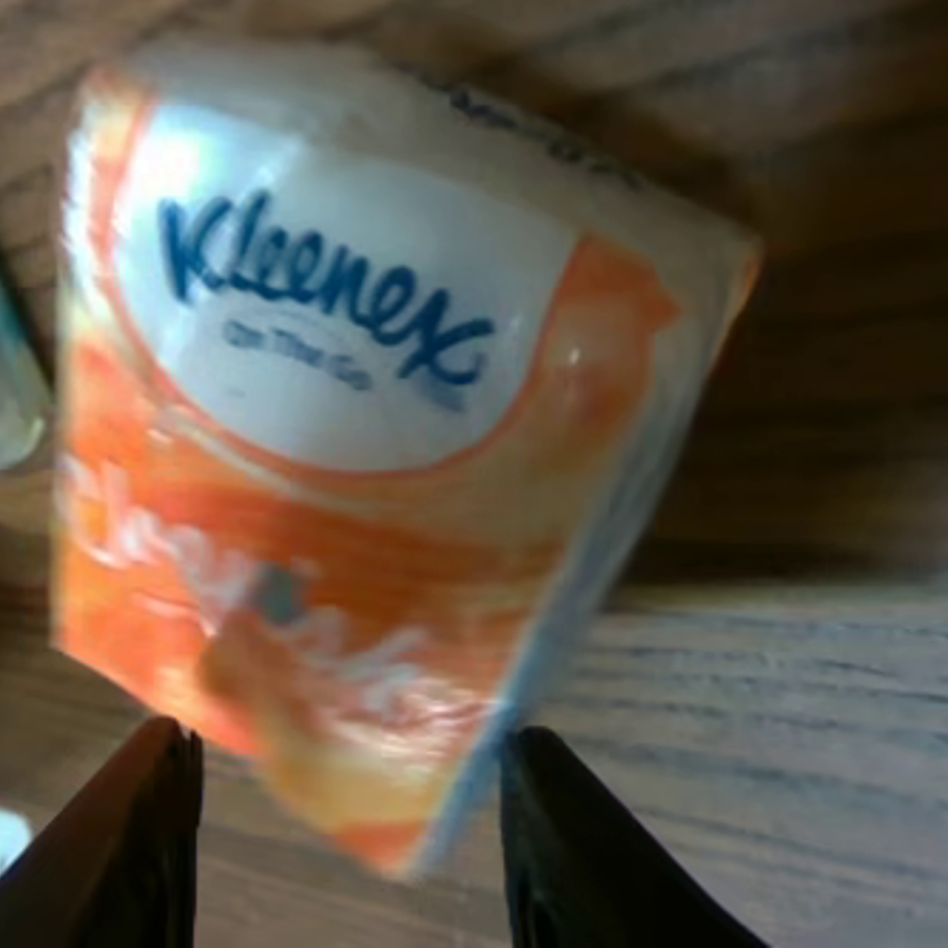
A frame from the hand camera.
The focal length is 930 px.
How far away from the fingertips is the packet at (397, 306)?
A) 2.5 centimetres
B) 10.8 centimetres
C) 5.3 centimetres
C)
